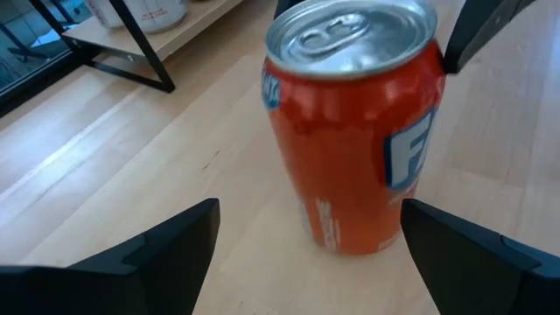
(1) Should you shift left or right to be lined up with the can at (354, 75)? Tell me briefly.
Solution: Measured against the claw, the can at (354, 75) lies right.
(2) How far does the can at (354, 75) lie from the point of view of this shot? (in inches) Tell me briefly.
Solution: Along the camera's viewing axis, the can at (354, 75) is 3.2 inches out.
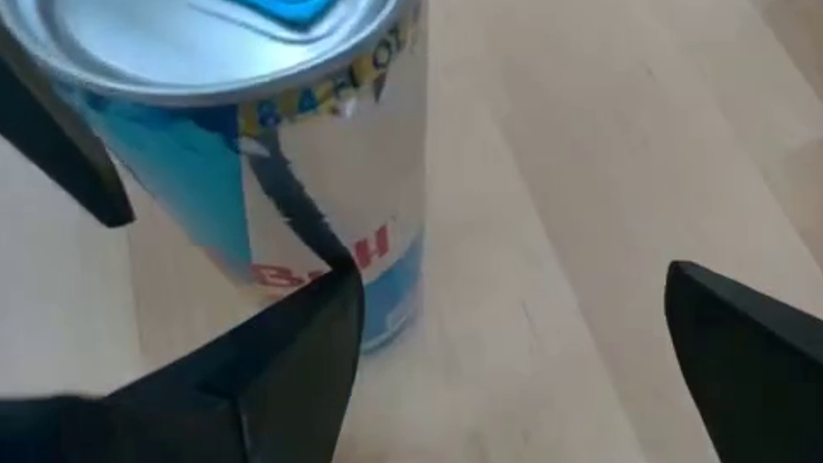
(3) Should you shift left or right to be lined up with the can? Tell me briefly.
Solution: Measured against the claw, the can lies left.
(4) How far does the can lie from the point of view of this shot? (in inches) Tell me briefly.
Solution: Along the camera's viewing axis, the can is 3.0 inches out.
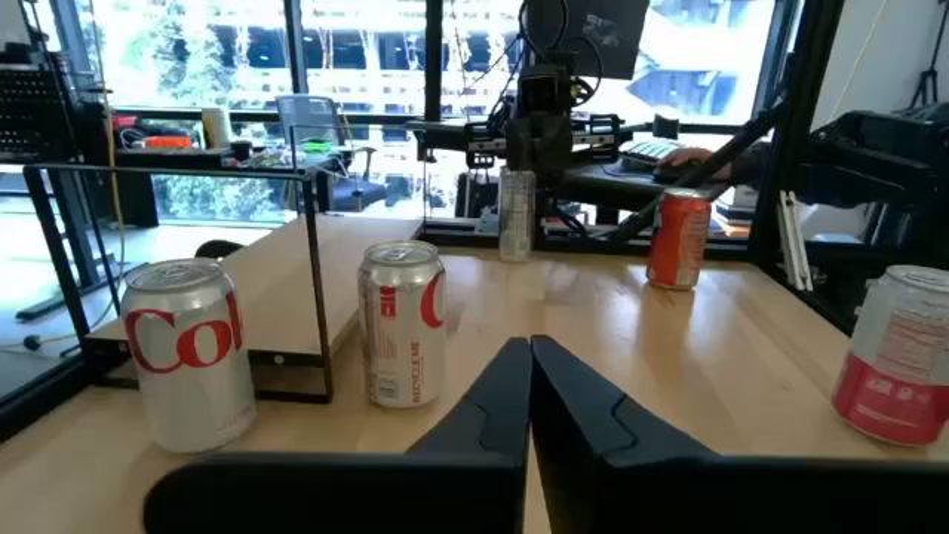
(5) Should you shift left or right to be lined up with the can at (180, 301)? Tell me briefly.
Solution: Measured against the claw, the can at (180, 301) lies left.
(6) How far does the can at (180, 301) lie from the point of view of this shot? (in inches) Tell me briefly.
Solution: Along the camera's viewing axis, the can at (180, 301) is 11.1 inches out.
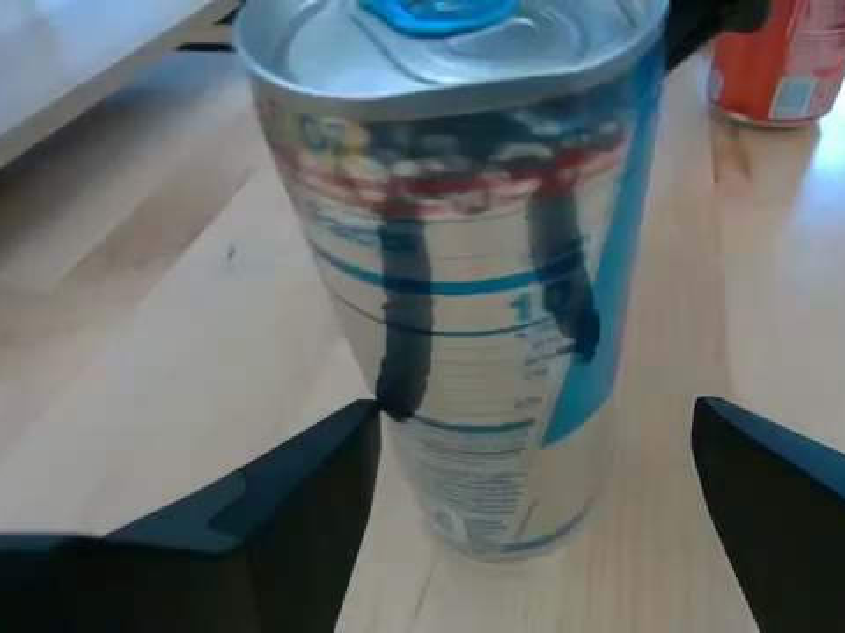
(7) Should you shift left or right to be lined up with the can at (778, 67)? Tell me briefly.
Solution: Measured against the claw, the can at (778, 67) lies right.
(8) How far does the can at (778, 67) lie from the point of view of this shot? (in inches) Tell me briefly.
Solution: Along the camera's viewing axis, the can at (778, 67) is 10.8 inches out.
